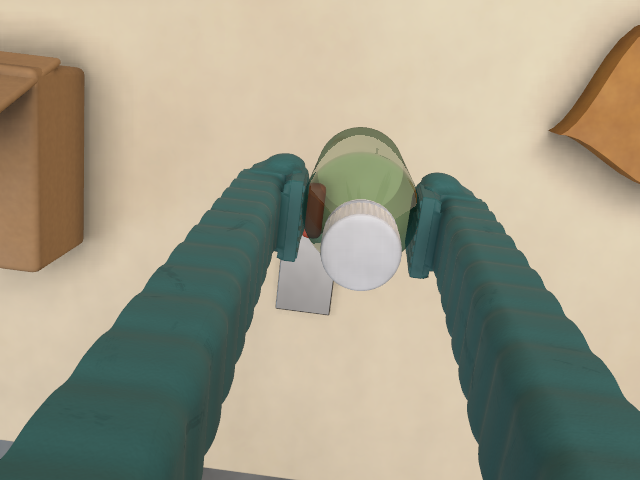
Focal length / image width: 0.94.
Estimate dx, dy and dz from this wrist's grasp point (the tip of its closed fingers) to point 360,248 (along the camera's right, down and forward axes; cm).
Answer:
(-0.5, 1.6, -9.7)

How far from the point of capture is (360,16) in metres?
0.501

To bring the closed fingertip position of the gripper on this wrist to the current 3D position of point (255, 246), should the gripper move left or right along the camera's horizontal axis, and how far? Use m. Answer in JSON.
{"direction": "left", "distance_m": 0.039}

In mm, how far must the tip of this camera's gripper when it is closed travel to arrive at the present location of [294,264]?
265

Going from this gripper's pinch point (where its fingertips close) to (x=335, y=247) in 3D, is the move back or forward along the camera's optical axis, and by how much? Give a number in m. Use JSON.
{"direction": "back", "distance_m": 0.097}

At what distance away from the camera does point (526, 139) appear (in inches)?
20.52

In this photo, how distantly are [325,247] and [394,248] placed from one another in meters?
0.023

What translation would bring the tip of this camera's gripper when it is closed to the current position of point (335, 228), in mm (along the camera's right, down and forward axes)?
(-14, 9, -98)

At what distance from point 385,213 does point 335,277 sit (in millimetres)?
29

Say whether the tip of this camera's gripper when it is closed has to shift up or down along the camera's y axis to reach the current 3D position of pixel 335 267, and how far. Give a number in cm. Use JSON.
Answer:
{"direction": "down", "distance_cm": 2.3}

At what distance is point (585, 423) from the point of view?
103 mm

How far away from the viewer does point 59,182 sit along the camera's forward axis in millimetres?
501

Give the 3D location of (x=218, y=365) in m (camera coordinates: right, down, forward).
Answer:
(-0.021, 0.026, 0.126)

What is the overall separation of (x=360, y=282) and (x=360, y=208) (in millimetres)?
26

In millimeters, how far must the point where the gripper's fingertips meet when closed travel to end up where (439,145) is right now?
250

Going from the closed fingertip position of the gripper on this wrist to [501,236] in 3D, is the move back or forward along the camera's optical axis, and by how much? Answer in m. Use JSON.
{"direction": "back", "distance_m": 0.080}

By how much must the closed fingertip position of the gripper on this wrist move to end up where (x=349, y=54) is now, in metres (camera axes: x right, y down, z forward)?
(0.006, -0.143, 0.208)

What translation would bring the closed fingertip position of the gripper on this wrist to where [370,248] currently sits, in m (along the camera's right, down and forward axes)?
(-0.002, 0.016, -0.097)

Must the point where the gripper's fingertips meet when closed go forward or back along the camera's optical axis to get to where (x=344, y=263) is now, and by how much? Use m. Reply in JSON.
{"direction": "back", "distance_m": 0.095}

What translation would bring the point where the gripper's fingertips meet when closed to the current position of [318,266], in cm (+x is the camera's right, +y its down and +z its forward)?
(-2.0, 3.8, 25.8)
